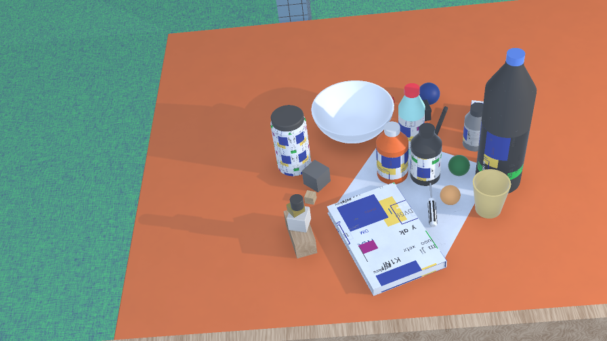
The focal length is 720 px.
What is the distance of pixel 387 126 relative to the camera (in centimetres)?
137.3

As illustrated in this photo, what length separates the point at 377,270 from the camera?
4.192 ft

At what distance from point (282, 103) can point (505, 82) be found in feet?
1.90

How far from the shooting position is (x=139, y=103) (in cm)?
272.2

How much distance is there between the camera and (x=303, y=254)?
1335 mm

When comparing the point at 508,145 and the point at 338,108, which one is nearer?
the point at 508,145

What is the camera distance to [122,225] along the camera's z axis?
2.31 meters

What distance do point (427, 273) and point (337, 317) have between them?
0.599 feet

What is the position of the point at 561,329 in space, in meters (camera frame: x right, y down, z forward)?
(0.341, 0.211, 0.944)

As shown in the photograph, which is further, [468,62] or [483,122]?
[468,62]

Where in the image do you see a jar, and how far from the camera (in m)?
(290, 139), 1.402 m

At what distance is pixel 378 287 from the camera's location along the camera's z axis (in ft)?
4.13

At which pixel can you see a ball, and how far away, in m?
(458,165), 1.412 m

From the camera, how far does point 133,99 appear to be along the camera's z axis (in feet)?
8.99

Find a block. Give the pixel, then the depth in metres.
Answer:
[316, 176], 1.426 metres

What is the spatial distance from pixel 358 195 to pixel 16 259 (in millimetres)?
1338

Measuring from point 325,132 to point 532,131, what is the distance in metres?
0.44

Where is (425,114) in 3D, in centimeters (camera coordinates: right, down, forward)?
(26.4, -12.2, 154.4)

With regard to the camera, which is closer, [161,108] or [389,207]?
[389,207]

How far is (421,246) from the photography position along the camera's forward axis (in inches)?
51.39
